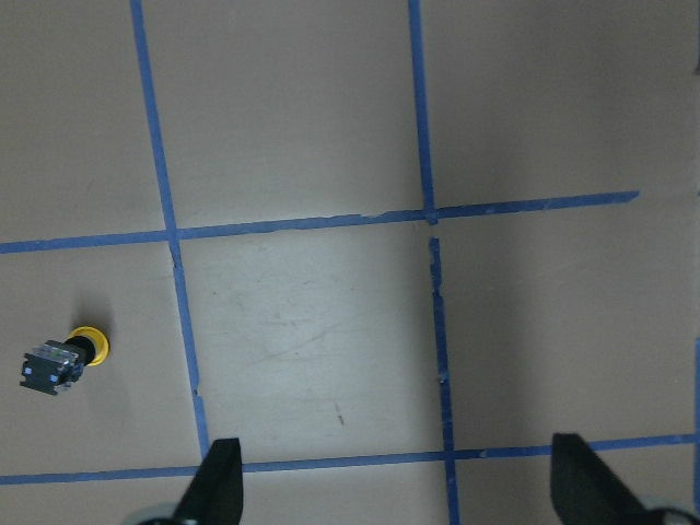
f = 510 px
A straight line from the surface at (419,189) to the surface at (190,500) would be 0.379 metres long.
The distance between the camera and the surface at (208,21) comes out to 0.442 metres.
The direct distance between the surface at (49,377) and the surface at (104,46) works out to 0.290 metres.
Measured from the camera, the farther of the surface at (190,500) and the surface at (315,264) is the surface at (315,264).
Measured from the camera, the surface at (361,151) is 0.456 metres away.
